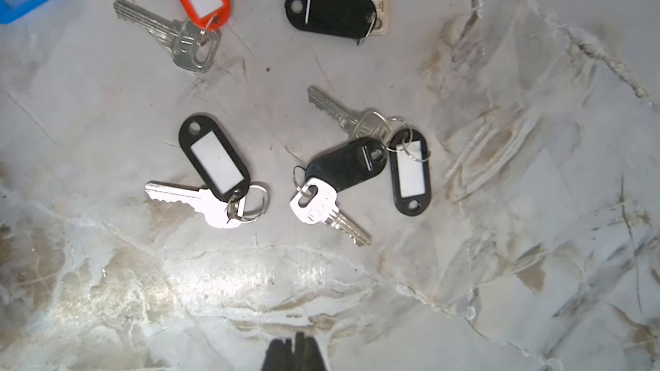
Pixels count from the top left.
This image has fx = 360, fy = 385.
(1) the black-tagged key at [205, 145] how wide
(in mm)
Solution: 22
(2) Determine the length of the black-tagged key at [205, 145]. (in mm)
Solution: 48
